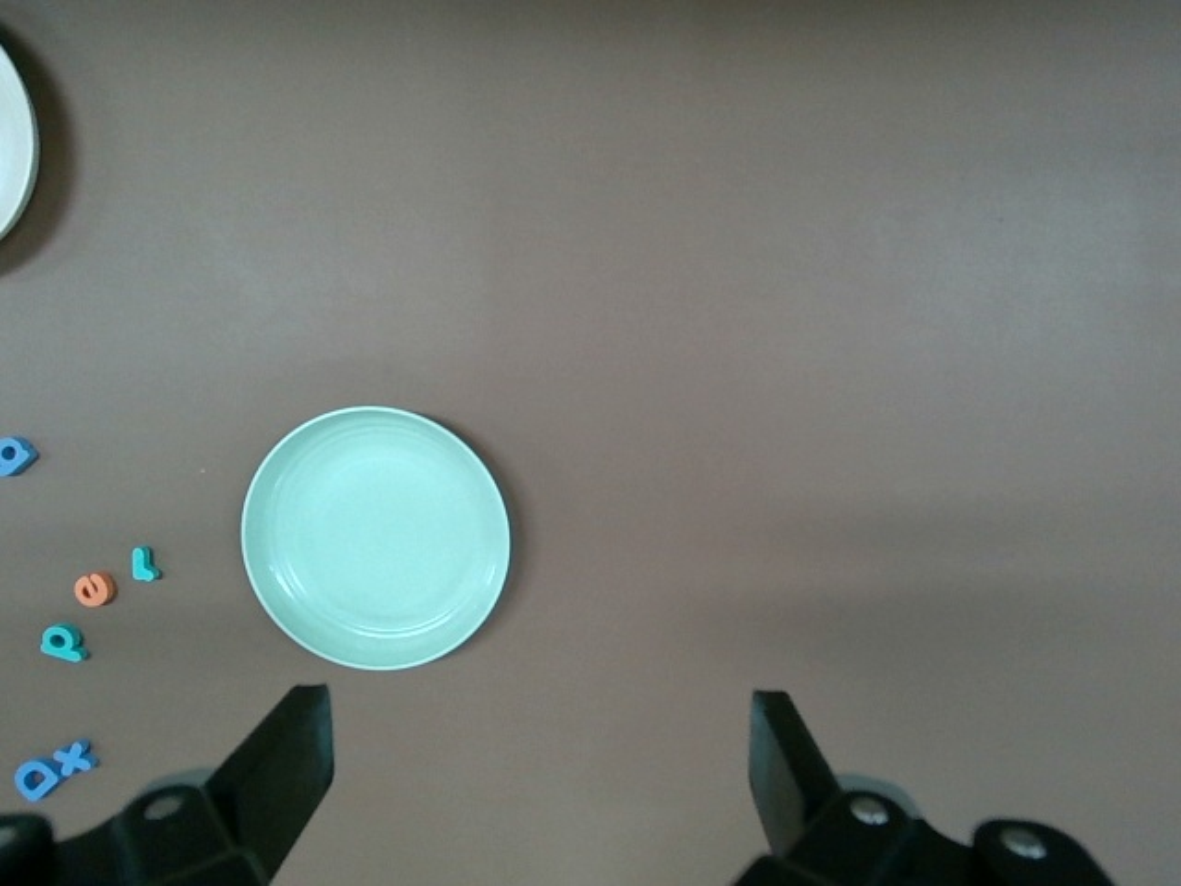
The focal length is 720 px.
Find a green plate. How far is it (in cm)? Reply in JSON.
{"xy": [375, 538], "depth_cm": 54.6}
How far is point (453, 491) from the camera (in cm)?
53.9
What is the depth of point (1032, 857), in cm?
9.2
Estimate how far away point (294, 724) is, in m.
0.131
